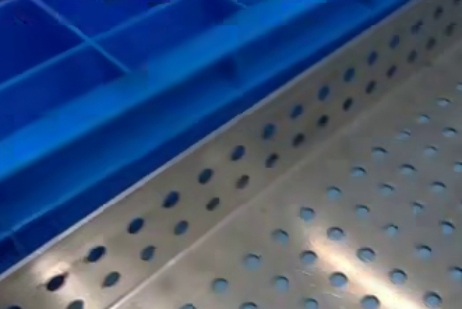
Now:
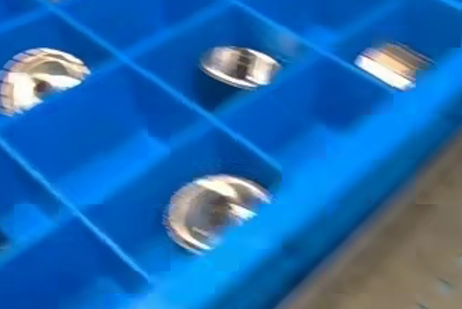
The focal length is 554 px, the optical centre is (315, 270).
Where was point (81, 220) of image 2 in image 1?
out of view
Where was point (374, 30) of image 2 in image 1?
out of view
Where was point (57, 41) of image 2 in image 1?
out of view
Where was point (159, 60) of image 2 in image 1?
out of view
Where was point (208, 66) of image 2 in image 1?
out of view
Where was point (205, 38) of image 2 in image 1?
out of view
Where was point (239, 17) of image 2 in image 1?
out of view
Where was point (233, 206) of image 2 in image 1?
out of view
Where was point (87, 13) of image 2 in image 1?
out of view
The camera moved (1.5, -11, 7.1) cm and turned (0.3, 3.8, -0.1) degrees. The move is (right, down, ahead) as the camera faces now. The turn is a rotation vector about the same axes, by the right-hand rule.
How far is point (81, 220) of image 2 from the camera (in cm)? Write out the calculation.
In image 1: out of view, so can't triangulate
Depth ≈ 17.8 cm
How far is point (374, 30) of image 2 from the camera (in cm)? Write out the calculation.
In image 1: out of view, so can't triangulate
Depth ≈ 25.0 cm
